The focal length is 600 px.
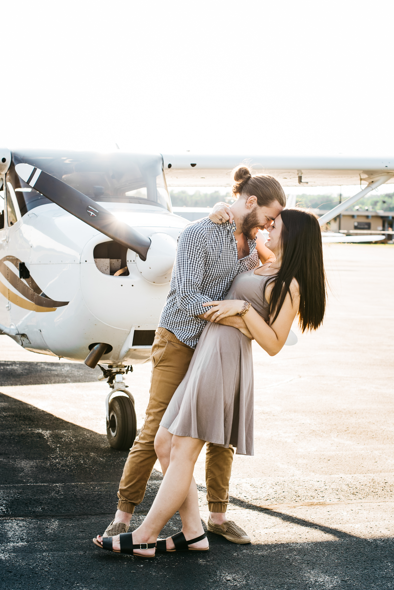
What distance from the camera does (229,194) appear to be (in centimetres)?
342

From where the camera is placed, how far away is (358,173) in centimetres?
791

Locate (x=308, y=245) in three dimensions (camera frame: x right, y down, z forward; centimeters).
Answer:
(53, -23, 283)

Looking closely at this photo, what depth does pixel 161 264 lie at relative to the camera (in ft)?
12.7

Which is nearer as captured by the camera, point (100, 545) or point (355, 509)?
point (100, 545)

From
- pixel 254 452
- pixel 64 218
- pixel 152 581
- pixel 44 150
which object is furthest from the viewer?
pixel 44 150

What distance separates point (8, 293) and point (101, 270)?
168 cm

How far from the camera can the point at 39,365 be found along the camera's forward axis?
8420 millimetres

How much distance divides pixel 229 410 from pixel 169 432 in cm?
30

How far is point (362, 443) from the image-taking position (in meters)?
4.95

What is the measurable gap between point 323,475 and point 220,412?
176cm

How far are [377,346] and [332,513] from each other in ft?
20.8

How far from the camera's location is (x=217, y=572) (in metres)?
2.82

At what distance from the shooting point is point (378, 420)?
5594 mm

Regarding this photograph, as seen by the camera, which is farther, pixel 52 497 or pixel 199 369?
pixel 52 497

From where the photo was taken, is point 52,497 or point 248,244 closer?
point 248,244

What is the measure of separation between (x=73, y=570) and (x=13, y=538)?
50cm

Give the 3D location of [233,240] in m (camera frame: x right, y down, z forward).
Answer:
(0.18, -0.27, 2.93)

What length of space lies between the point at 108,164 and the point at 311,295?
118 inches

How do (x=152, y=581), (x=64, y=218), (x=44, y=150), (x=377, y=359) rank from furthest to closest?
(x=377, y=359) > (x=44, y=150) > (x=64, y=218) > (x=152, y=581)

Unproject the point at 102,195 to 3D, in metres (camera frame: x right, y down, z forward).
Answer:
(-0.79, -0.84, 5.01)

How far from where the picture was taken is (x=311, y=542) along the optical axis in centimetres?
317

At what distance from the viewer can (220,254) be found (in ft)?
9.40
